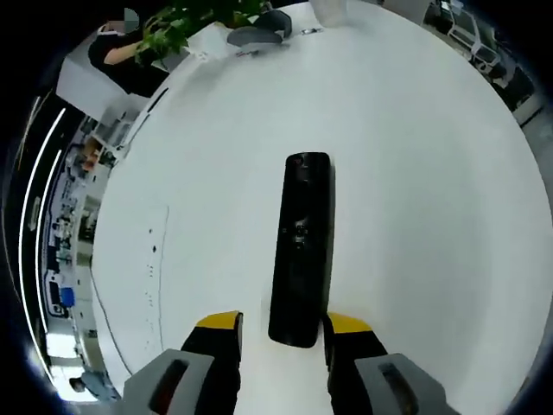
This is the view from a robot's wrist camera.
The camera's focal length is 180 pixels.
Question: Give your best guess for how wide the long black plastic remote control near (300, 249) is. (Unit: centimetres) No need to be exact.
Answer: Close to 4 centimetres.

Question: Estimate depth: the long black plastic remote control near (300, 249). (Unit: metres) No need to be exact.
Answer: The depth is 0.13 metres.

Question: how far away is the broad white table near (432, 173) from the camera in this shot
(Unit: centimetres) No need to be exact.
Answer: Maybe 12 centimetres.

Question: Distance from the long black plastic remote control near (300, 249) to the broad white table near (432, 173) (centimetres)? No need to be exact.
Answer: ~13 centimetres

